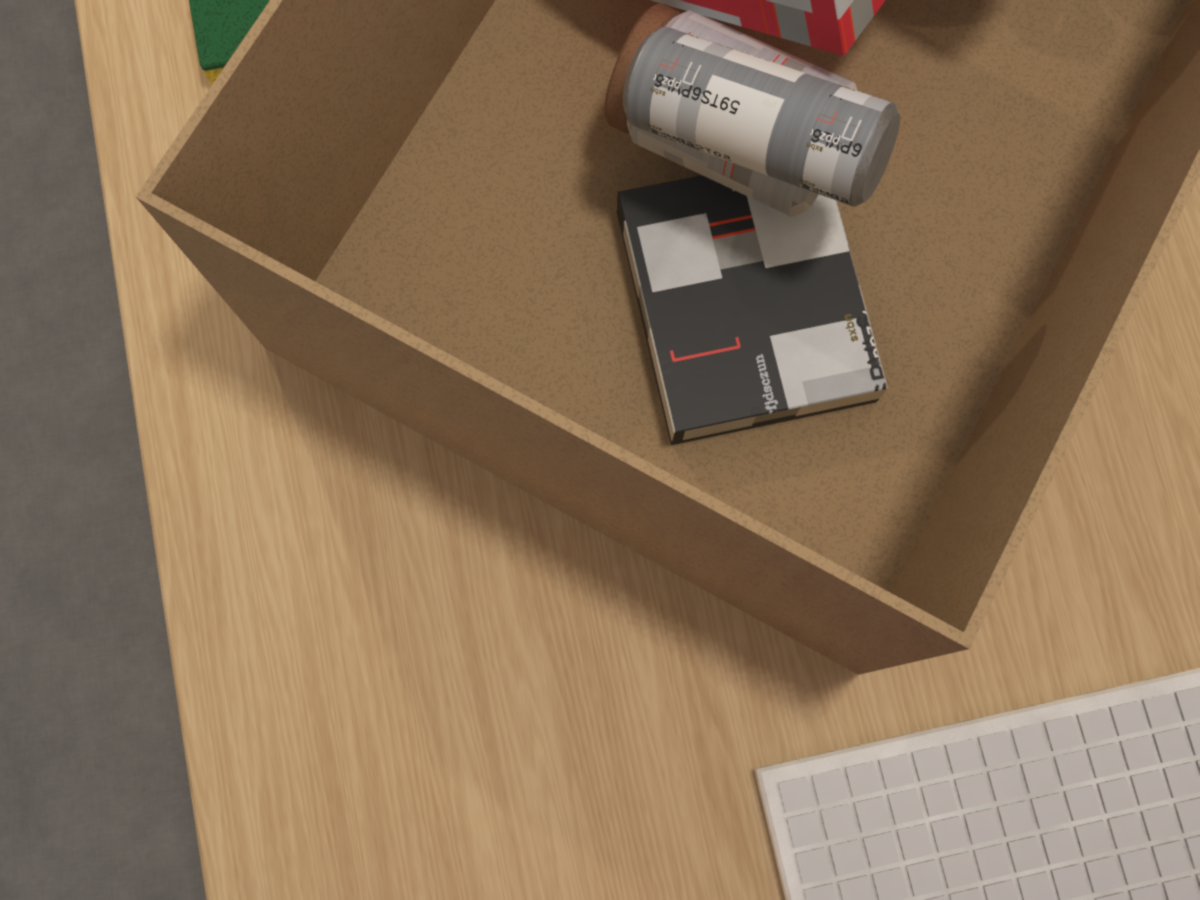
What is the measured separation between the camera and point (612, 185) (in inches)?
30.86

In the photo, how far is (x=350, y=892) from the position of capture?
27.34 inches

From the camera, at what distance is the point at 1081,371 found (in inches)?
21.65

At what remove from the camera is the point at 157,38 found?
80.9 cm

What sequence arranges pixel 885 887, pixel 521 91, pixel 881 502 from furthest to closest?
pixel 521 91 → pixel 881 502 → pixel 885 887

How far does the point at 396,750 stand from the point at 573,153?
0.375 m

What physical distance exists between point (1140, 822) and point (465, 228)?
1.691ft

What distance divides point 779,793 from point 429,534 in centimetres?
24.6

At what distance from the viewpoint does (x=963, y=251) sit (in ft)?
2.542

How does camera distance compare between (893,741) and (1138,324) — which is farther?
(1138,324)

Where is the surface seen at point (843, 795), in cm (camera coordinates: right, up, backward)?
(13.3, -18.9, -69.0)

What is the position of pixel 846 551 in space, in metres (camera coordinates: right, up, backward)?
(0.143, -0.059, -0.734)

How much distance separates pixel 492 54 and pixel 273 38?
0.247m

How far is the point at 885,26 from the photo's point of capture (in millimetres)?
808

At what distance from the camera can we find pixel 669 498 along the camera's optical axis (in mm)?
543

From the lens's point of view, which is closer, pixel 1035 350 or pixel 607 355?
pixel 1035 350

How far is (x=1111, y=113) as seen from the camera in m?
0.795
